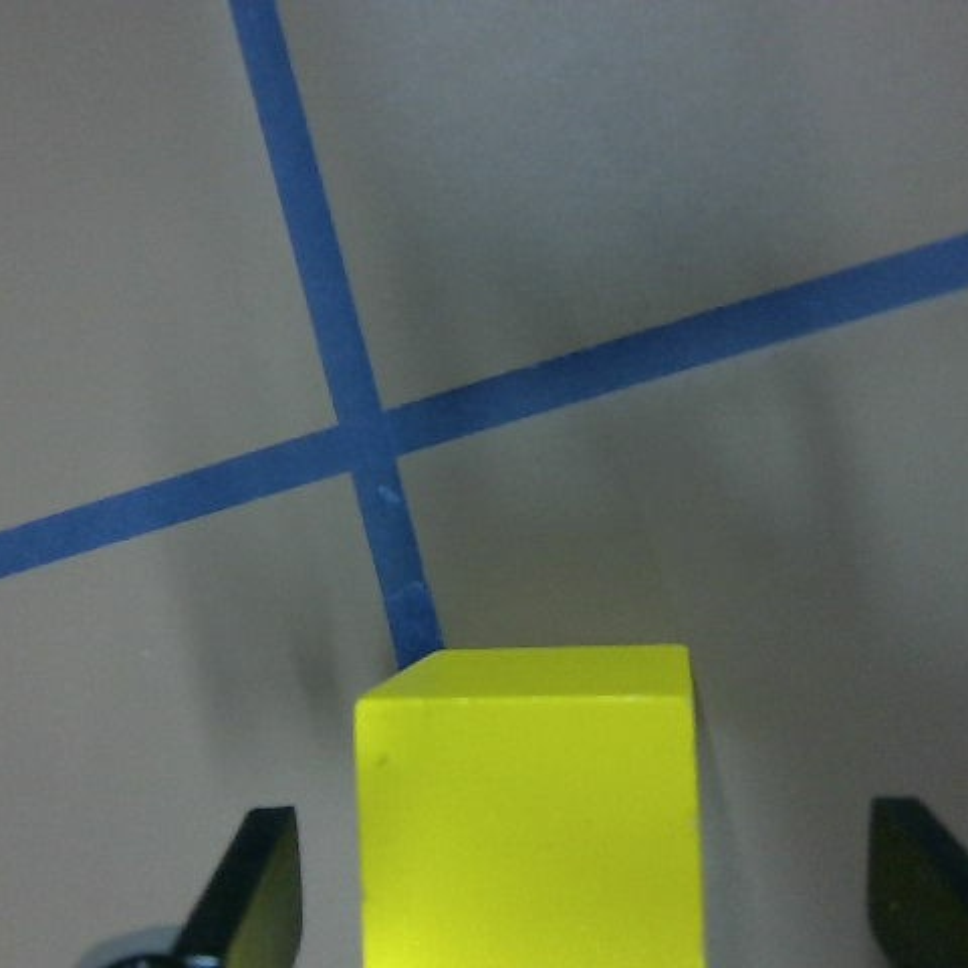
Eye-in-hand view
Question: Figure out the distance from the fingertips to the yellow block. Tell me briefly.
Answer: The gap from the gripper tips to the yellow block is around 1.3 inches.

